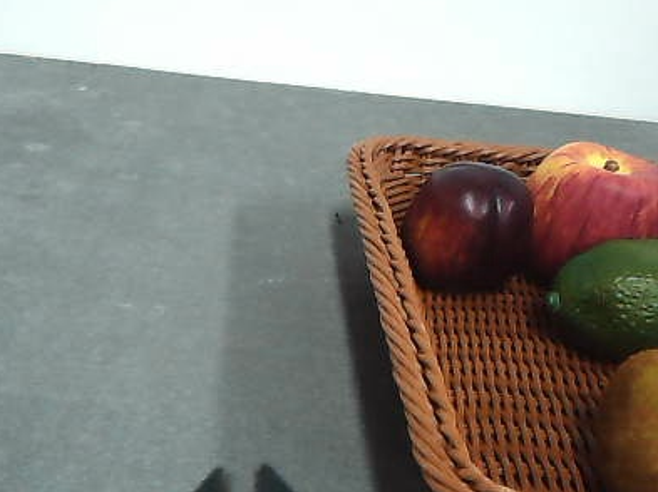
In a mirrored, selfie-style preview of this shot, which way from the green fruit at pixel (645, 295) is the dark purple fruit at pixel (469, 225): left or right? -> Right.
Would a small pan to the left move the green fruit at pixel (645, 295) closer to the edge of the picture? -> Yes.
